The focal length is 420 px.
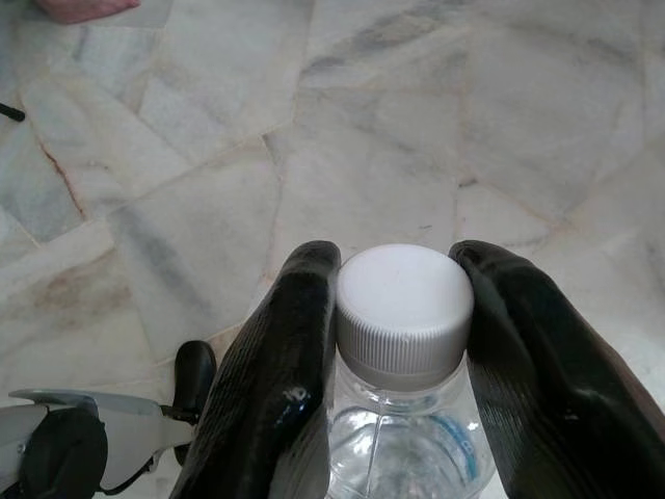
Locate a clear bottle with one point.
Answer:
(404, 417)

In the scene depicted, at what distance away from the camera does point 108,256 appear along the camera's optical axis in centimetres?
78.4

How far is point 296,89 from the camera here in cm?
84.3

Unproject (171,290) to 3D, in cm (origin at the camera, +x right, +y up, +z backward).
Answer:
(-27.7, -8.1, -74.4)

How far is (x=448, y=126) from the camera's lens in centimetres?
78.8

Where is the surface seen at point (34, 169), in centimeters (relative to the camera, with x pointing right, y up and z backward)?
(-60.7, 15.3, -87.1)

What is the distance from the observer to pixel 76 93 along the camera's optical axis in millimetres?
909

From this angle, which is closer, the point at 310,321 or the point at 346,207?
the point at 310,321

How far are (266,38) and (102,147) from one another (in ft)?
1.331

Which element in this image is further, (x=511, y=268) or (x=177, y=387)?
(x=177, y=387)

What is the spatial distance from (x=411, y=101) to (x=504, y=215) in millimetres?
280

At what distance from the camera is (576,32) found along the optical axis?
0.860 metres

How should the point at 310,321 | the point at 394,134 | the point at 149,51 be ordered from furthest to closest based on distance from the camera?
1. the point at 149,51
2. the point at 394,134
3. the point at 310,321

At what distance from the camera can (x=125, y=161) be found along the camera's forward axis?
846 mm

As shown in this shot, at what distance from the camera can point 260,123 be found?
0.831 m

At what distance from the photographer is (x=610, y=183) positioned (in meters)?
0.734

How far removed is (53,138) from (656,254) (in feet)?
3.780

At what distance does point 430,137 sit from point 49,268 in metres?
0.754
